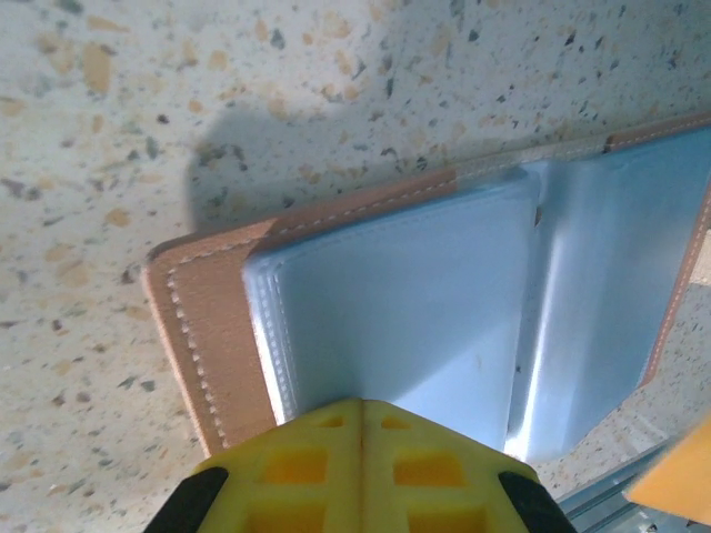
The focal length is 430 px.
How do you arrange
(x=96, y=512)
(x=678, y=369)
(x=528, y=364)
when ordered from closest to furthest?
(x=96, y=512) → (x=528, y=364) → (x=678, y=369)

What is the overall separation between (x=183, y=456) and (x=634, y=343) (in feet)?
0.454

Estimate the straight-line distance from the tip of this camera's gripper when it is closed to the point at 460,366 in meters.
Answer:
0.026

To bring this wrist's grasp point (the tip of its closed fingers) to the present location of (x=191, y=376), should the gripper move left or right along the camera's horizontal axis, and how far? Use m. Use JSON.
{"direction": "left", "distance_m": 0.030}

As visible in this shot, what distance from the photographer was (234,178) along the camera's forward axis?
68 mm

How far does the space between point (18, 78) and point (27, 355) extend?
0.040m

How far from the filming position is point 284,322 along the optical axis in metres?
0.074

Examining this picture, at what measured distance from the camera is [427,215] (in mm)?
79

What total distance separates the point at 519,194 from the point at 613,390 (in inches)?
3.80

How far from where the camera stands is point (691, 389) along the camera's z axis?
21.9 centimetres

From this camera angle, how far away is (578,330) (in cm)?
11.7

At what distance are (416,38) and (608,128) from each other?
0.202ft

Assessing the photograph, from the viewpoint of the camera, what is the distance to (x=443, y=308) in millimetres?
90

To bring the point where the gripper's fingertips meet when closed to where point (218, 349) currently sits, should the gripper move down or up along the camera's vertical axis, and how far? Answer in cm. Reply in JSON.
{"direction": "up", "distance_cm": 2.0}

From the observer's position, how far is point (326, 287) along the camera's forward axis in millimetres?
75

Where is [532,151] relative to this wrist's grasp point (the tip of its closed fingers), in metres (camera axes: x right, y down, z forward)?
(0.038, -0.060, 0.003)

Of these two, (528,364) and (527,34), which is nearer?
(527,34)

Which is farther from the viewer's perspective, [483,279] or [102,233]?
[483,279]

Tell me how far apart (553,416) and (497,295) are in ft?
0.190

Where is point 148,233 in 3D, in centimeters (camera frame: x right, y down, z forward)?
(-3.2, -0.5, 6.6)

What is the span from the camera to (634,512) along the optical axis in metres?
0.263

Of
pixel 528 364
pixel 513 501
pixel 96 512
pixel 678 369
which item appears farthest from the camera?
pixel 678 369

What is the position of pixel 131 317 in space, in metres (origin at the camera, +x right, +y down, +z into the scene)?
(-0.036, 0.008, 0.070)

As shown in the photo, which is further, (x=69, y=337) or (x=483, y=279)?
(x=483, y=279)

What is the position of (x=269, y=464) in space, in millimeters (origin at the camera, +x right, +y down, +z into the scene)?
(-14, 32, 69)

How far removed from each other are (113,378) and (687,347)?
0.732 ft

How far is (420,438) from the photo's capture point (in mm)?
73
